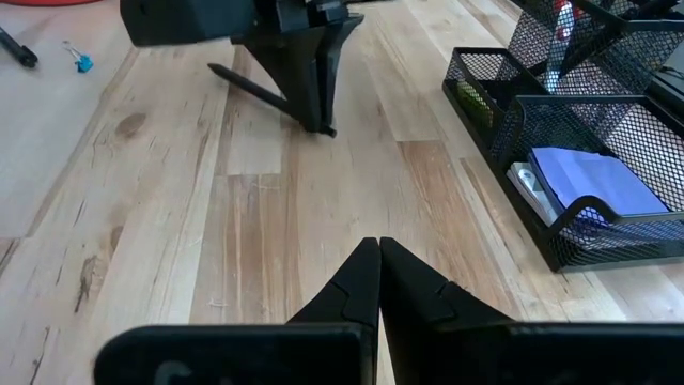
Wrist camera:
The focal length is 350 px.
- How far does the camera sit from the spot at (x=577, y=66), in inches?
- 10.2 inches
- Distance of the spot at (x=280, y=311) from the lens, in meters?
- 0.171 meters
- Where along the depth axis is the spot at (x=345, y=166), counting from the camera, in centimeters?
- 24.8 centimeters
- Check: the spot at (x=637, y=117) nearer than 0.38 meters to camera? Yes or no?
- Yes
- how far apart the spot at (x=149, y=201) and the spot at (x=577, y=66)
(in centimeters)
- 31.3 centimeters
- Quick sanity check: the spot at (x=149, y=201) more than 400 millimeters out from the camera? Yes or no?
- No
